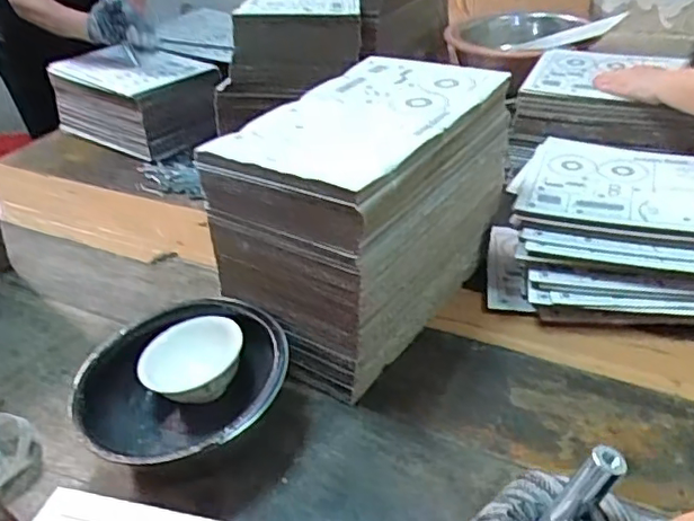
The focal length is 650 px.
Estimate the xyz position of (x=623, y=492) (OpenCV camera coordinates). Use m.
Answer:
(0.287, 0.240, 0.679)

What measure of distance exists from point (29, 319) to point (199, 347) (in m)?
0.373

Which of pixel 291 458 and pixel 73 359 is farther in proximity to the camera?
pixel 73 359

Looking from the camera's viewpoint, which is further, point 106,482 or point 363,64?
point 363,64

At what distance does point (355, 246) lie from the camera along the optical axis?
2.224 feet

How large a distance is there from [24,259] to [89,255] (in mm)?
115

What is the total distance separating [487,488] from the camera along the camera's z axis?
703 millimetres

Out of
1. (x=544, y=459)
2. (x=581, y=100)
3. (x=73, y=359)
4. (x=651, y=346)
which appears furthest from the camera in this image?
(x=581, y=100)

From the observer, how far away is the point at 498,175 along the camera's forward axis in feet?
3.070

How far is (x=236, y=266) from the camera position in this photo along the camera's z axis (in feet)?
2.669

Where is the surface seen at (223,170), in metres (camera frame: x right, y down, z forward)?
(-0.138, -0.100, 0.731)

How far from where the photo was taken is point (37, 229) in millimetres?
1272

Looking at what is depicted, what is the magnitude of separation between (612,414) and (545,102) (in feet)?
2.071

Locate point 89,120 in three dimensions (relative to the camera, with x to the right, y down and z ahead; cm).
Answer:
(-63.3, -34.5, 160.7)

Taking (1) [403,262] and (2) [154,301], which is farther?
(2) [154,301]

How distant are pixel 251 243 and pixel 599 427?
45.9 cm

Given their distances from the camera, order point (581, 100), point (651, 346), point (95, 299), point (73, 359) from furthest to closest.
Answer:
point (581, 100), point (95, 299), point (73, 359), point (651, 346)

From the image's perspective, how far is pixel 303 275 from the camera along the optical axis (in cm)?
74.3

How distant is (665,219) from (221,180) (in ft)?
1.930

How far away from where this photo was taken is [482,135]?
2.808 feet

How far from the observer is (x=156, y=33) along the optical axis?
65.57 inches

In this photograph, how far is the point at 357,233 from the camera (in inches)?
26.29

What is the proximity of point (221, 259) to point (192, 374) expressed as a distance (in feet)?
0.478
